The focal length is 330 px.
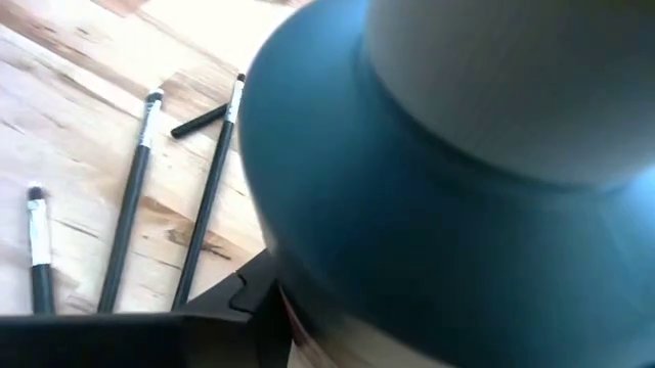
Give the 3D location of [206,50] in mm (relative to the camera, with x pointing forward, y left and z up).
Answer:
(223, 86, 90)

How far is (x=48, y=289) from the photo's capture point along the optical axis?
0.136 meters

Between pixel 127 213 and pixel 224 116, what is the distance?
0.252 feet

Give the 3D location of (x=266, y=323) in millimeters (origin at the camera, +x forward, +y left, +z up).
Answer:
(64, 13, -27)

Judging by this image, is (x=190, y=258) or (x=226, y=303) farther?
(x=190, y=258)

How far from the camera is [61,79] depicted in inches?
7.28

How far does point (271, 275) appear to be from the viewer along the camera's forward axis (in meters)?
0.072

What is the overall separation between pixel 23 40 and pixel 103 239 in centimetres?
13.6

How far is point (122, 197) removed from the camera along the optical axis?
163 millimetres

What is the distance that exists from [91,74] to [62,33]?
0.122 feet

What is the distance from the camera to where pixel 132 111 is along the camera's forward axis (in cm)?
18.7

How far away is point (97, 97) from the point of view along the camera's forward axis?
18.5 centimetres

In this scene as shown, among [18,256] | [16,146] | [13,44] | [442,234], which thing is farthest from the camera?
[13,44]

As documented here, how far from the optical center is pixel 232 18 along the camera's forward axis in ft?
0.800

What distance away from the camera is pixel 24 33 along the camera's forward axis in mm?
193

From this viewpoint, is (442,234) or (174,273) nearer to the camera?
(442,234)

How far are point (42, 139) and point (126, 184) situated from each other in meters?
0.049

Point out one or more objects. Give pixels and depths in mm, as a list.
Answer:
- blue paint bottle [440,204]: 50 mm
